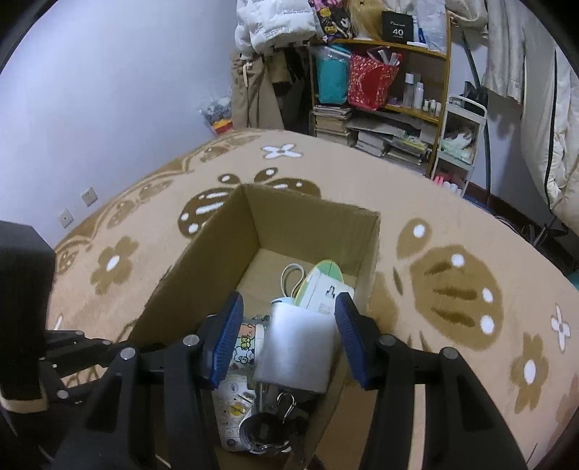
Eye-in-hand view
Question: Depth comparison between the white plug charger at column 297, row 347 and the crowded shelf at column 384, row 72: which is farther?
Answer: the crowded shelf

Question: I'd like the distance from the camera to the surface at column 295, row 113. (Unit: centimetres) Don't use digits.
Answer: one hundred nineteen centimetres

Question: How far away does the surface at column 299, row 371 sit from the point where this was shot in centimetres? Don't use digits.
Answer: thirteen centimetres

